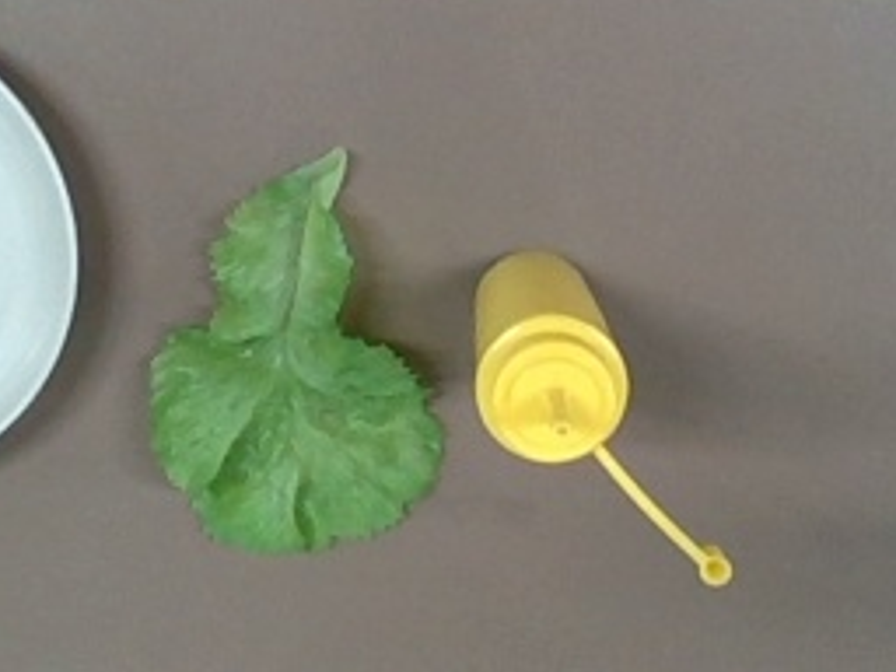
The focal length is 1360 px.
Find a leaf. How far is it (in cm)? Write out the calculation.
Pixel: (292, 428)
Endpoints: (224, 230), (333, 540)
Span in the image = √((333 − 224)² + (540 − 230)²) = 329 px
Actual span ≈ 13.9 cm
Distance from the camera = focal length × actual span ÷ span in the image = 1360 × 13.9 ÷ 329 = 57.5 cm
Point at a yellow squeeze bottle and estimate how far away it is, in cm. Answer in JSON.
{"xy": [547, 365], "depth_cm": 41.3}
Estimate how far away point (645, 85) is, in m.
0.546
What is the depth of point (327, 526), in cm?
57.2
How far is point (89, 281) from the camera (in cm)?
56.9
